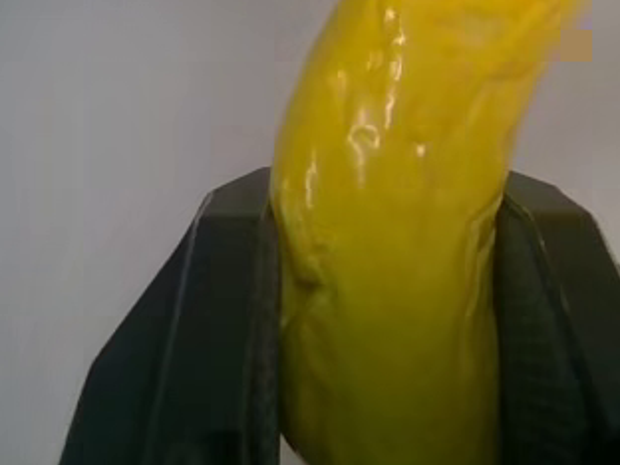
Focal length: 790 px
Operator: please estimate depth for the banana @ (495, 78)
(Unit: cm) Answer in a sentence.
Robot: The camera is 7.1 cm from the banana @ (495, 78).
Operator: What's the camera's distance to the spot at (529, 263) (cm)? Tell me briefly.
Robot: Estimated at 6.7 cm.
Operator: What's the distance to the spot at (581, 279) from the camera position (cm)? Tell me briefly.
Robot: Looks like 6.5 cm.
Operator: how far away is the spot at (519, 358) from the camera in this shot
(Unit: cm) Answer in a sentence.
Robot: The spot at (519, 358) sits about 6.9 cm away.
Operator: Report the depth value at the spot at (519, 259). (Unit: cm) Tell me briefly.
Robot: 6.9 cm or so.
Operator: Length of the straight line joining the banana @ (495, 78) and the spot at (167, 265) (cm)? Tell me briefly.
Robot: roughly 3.4 cm
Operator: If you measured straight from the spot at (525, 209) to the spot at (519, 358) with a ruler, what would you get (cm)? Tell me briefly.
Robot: Around 1.3 cm.
